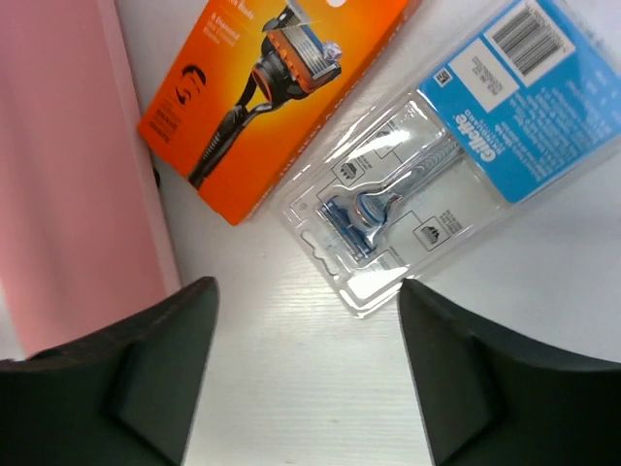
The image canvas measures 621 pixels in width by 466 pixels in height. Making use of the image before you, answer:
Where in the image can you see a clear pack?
(388, 199)

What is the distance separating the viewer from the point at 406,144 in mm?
225

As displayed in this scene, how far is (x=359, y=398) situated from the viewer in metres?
0.264

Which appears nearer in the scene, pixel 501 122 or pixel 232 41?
pixel 501 122

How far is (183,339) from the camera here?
0.368 ft

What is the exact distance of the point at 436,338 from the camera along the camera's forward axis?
0.102 m

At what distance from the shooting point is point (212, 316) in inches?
5.71

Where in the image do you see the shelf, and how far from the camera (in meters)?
(68, 156), 0.280 meters

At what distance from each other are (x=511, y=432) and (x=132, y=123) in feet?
0.903

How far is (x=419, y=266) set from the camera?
9.26 inches

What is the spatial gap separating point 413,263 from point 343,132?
0.092 metres

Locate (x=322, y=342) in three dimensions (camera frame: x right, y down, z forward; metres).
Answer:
(0.010, 0.077, 0.266)

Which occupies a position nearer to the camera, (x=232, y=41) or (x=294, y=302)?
(x=232, y=41)

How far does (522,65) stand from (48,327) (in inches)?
15.22

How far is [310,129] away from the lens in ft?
0.737

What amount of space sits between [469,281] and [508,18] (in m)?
0.139

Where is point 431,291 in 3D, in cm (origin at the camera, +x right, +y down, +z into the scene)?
(3.9, 1.9, 12.2)

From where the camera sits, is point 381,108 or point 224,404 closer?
point 381,108

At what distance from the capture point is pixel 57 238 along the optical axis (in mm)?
298
